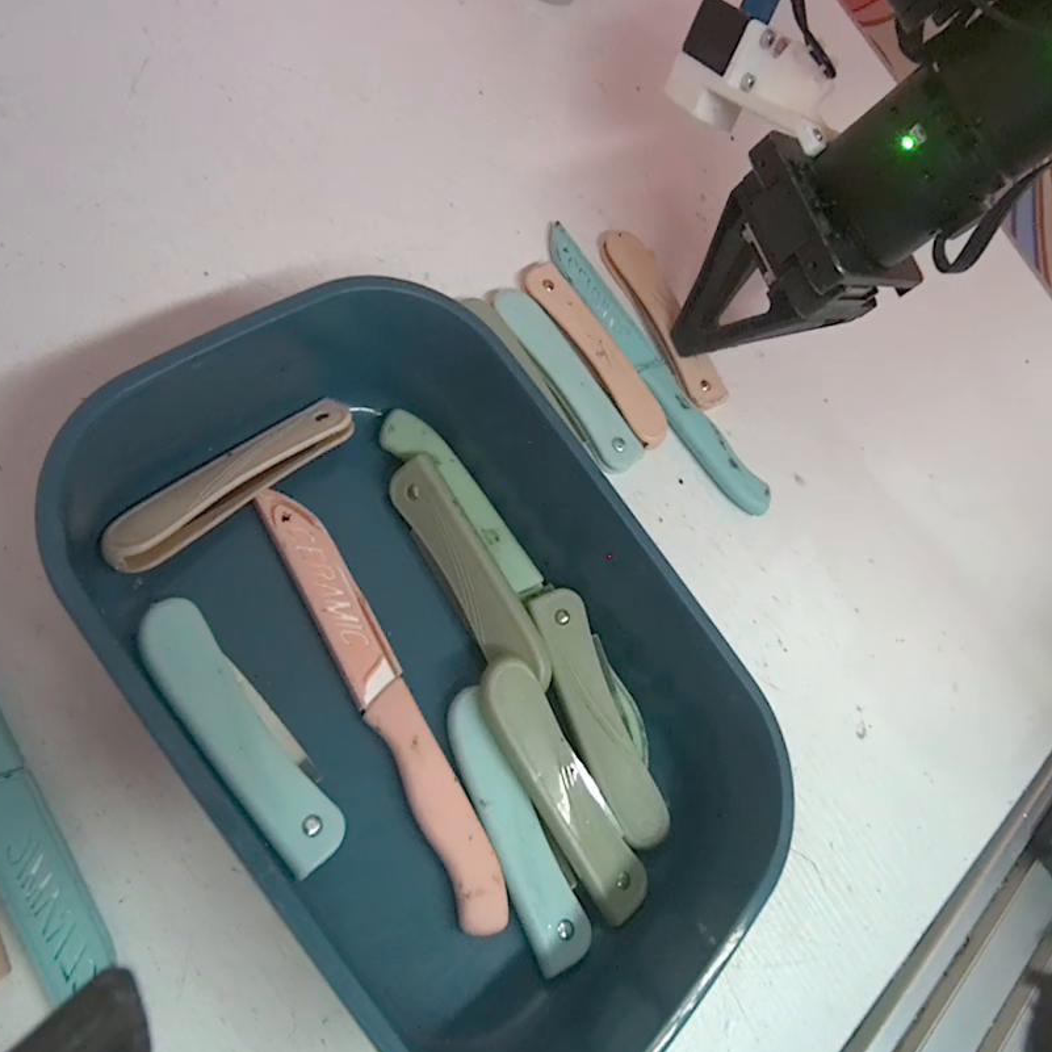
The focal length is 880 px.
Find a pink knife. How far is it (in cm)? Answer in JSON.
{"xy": [403, 740], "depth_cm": 30.2}
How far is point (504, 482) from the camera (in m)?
0.351
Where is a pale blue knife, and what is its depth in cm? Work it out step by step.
Position in the image: (238, 733)
Edge pixels: (147, 610), (330, 857)
Apparent span = sqrt((330 - 147)^2 + (857 - 610)^2) = 307 px
Real span: about 9.4 cm
Distance from the camera = focal length * real span / apparent span = 880 * 9.4 / 307 = 26.9 cm
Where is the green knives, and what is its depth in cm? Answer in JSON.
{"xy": [537, 700], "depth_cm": 31.8}
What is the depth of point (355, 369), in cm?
33.6
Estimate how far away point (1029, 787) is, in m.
0.434
